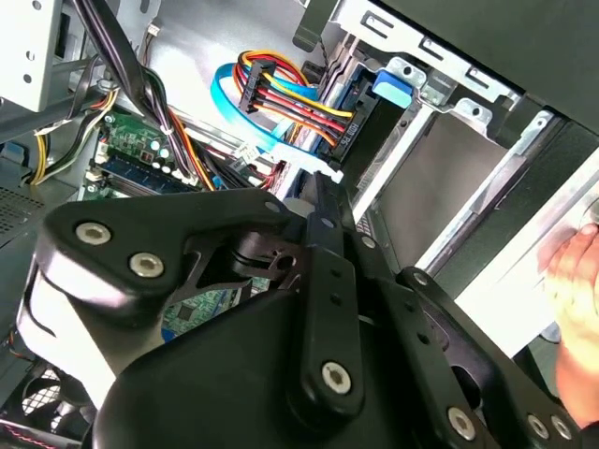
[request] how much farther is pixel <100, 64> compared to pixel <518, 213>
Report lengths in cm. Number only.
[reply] 6.4
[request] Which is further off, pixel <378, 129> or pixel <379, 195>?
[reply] pixel <379, 195>
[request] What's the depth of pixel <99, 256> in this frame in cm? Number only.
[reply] 6.7
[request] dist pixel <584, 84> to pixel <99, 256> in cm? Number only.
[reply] 17.3
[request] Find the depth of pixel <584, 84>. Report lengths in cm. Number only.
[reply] 14.0
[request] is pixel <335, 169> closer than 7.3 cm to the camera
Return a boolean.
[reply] false
